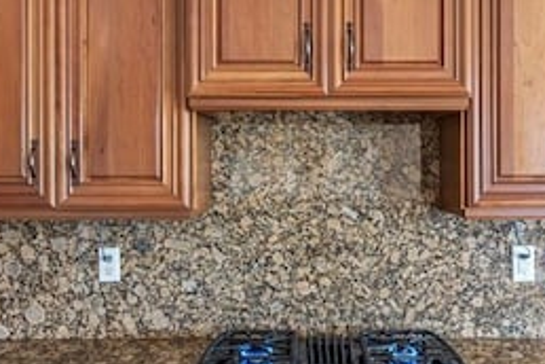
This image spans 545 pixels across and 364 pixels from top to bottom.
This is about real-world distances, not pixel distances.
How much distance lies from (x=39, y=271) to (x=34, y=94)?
65cm

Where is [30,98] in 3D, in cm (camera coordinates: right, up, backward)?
(-66, 23, -201)

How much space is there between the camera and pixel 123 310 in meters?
2.35

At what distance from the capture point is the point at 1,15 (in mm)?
2007

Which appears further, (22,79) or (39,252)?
(39,252)

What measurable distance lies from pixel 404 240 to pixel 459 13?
757 mm

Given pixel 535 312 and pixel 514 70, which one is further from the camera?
pixel 535 312

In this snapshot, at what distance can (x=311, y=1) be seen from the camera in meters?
1.91

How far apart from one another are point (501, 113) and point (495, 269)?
1.93 feet

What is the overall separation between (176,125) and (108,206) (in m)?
0.29

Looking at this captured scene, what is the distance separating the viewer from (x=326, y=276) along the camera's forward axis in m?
2.32

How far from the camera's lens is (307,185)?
7.58 feet

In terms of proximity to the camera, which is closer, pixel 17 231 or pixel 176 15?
pixel 176 15

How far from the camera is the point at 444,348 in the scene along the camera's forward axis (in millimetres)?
2079

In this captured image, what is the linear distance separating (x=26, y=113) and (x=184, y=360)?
0.83 m

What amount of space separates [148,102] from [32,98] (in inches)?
12.6

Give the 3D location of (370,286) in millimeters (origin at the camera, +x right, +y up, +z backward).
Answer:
(318, -333, -2306)

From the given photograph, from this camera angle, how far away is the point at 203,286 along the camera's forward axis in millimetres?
2333

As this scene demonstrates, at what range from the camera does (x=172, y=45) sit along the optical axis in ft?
6.52

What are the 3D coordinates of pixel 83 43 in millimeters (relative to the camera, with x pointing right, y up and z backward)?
(-518, 383, -1996)

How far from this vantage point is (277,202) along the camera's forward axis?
2.32 m
